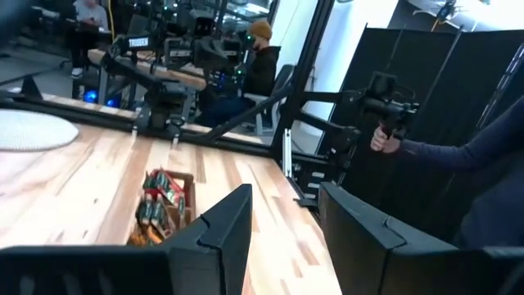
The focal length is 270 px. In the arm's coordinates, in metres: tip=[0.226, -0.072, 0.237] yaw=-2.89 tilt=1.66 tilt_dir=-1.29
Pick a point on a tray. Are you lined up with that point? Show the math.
Tray: pixel (166, 208)
Spot straight below the gripper: below the picture
Gap right in the picture: about -0.098 m
Gap up in the picture: about 0.225 m
Picture right, in the arm's axes = (cos(yaw), sin(yaw)) = (cos(-2.89), sin(-2.89)) = (-0.969, -0.249)
Picture up, in the arm's axes = (-sin(yaw), cos(yaw)) = (0.249, -0.969)
Move = gap right * picture right + gap up * picture up = -0.098 * (-0.969, -0.249) + 0.225 * (0.249, -0.969) = (0.151, -0.194) m
Goal = tip + move = (0.226, -0.072) + (0.151, -0.194) = (0.377, -0.266) m
Length of the move = sqrt(0.151^2 + (-0.194)^2) = 0.246 m
Lined up (within 0.02 m)? 0.246 >= 0.02, so no
